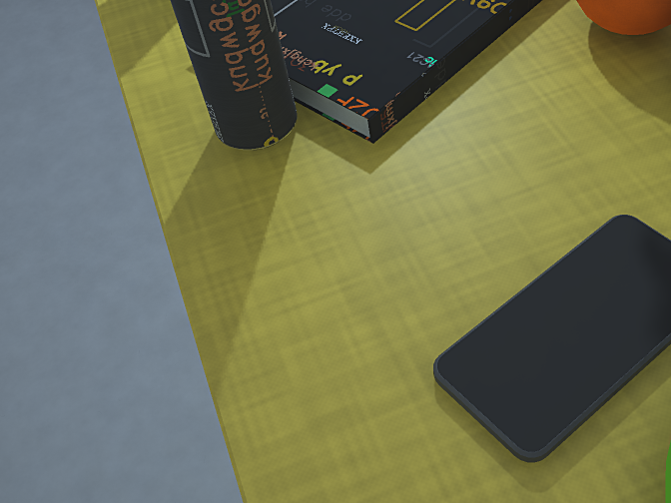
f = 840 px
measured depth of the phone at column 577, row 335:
396 mm
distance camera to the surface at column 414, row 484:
370 mm
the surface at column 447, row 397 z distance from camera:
394 mm
